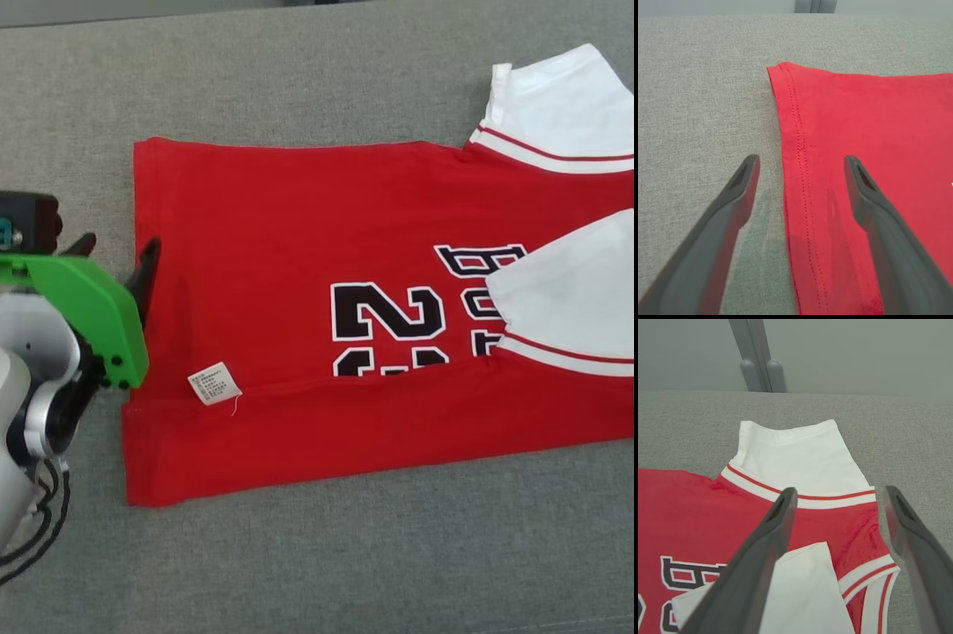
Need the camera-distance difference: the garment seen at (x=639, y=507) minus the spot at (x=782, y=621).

The gap is 2.6 in.

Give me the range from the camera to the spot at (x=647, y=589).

7.9 in, roughly.

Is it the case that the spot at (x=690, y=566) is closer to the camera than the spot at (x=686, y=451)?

Yes

